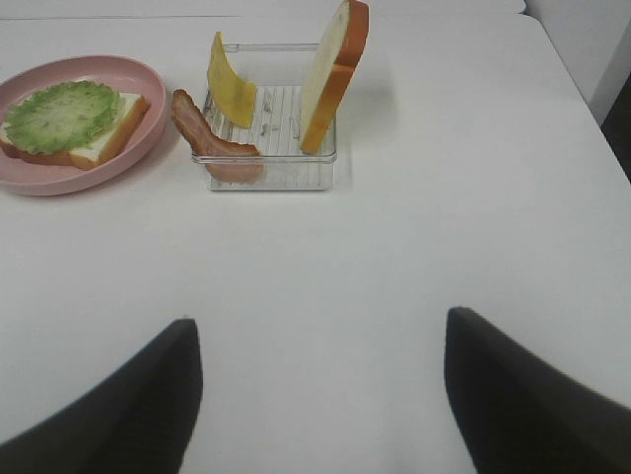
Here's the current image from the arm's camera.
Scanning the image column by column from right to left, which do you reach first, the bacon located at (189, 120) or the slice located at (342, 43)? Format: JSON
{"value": "the slice"}
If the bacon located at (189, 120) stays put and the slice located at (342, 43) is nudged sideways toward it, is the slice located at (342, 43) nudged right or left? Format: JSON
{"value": "left"}
